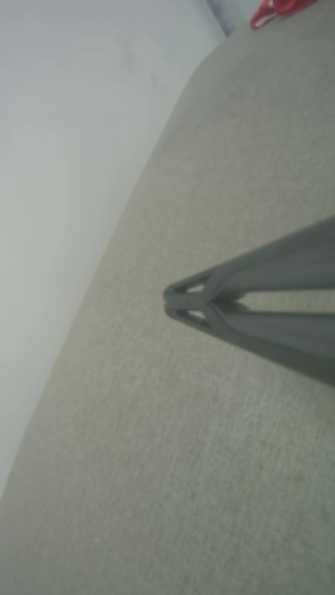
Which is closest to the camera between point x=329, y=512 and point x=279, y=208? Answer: Point x=329, y=512.
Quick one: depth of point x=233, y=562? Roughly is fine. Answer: 14 cm.
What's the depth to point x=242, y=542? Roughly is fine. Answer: 14 cm.
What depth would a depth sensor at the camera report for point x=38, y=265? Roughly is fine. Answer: 57 cm.
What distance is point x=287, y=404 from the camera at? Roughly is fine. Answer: 16 cm.
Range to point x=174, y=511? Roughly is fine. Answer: 17 cm.
